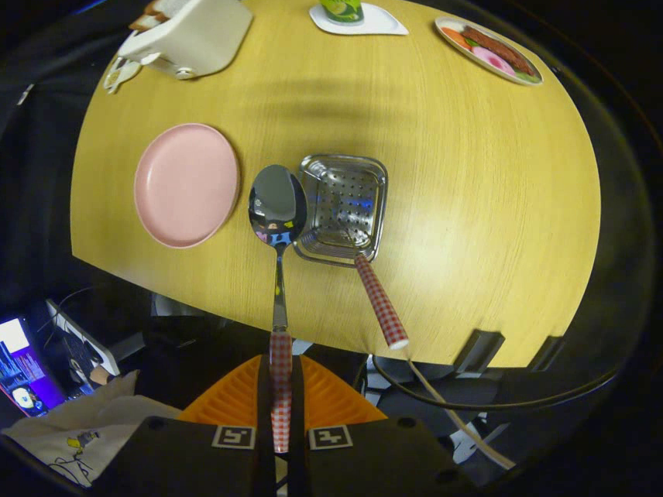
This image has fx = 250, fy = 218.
The distance from the camera to the round wooden table at pixel (480, 205) is 269 mm.
Comparing the spot at (163, 269) and the spoon at pixel (277, 205), the more distant object is the spot at (163, 269).
The camera sees the pink plate at pixel (186, 183) at a depth of 323 mm.
Straight-line distance, the spot at (163, 269) to the spoon at pixel (277, 205): 334 mm.
Along the camera's viewing axis, the spot at (474, 265) is 281 mm out.
